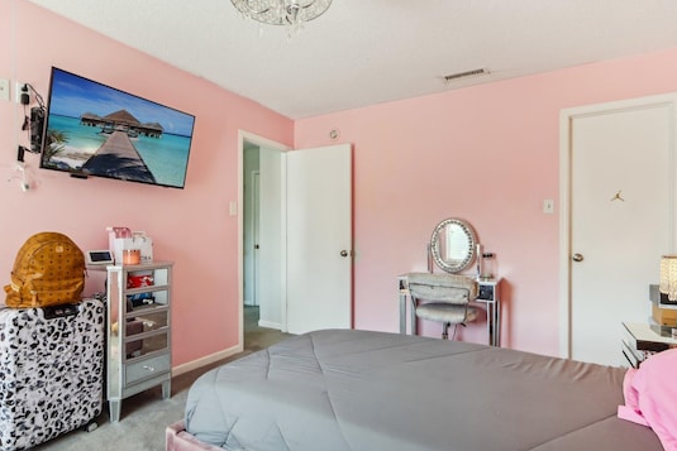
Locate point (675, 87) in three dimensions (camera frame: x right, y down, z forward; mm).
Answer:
(2348, -961, 2729)

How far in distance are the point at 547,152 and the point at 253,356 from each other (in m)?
2.79

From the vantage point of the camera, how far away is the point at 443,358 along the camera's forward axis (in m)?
1.65

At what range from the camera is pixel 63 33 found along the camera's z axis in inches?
85.7

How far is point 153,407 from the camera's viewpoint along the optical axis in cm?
228

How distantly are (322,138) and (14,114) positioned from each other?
2713 millimetres

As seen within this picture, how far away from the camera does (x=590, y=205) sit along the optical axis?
3.00 m

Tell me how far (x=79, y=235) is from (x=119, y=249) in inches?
10.7

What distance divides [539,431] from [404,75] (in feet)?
8.99

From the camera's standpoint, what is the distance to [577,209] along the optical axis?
9.94 feet

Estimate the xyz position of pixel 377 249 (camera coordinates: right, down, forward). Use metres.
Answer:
(0.39, 0.25, 3.78)

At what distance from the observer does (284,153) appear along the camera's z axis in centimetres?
419

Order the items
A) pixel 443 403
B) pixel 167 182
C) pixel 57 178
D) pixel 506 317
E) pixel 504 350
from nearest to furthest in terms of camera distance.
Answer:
pixel 443 403 → pixel 504 350 → pixel 57 178 → pixel 167 182 → pixel 506 317

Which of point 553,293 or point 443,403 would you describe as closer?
point 443,403

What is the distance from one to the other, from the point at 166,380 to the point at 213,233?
1.26 meters

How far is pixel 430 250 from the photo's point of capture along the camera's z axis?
3.46m

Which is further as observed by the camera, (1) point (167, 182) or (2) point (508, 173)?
(2) point (508, 173)

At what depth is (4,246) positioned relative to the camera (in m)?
1.91

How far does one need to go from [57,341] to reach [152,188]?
123cm

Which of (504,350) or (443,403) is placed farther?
(504,350)

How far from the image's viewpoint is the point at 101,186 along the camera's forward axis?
237 centimetres

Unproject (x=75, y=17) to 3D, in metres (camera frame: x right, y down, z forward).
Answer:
(-1.59, -1.26, 2.18)

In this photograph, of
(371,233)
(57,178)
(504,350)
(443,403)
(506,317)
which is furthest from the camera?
(371,233)
